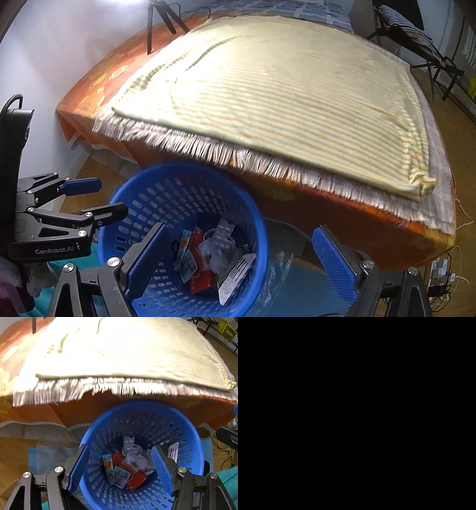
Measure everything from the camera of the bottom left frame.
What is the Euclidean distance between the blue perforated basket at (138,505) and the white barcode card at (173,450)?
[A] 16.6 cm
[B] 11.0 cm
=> A
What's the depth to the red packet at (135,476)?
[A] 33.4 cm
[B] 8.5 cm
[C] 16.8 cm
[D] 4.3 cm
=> A
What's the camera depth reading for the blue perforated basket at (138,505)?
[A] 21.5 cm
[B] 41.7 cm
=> A
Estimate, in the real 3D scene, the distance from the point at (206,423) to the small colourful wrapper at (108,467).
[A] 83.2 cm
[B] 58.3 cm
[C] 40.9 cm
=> C
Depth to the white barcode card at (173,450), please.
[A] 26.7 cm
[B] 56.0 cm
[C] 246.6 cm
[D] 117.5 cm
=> A
